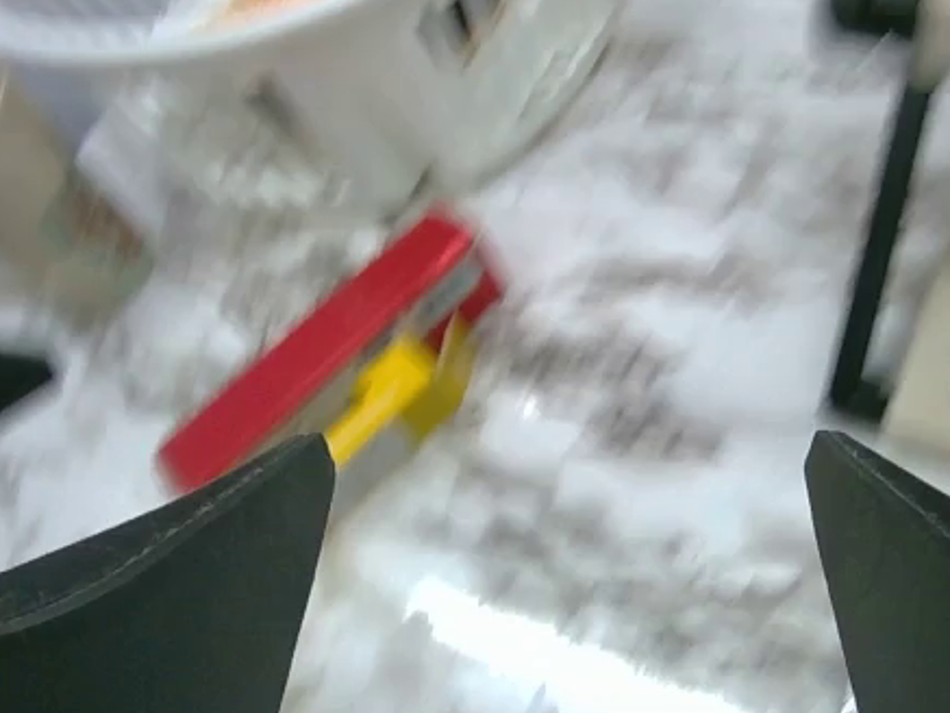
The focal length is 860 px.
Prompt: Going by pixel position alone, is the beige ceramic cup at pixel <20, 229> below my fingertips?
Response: No.

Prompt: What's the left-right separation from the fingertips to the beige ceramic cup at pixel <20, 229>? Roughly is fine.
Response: From here, 31 centimetres left.

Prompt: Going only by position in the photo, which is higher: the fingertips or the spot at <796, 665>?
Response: The fingertips are higher in the photo.

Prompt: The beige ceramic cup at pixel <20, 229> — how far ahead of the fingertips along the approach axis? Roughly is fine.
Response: Something like 26 centimetres.

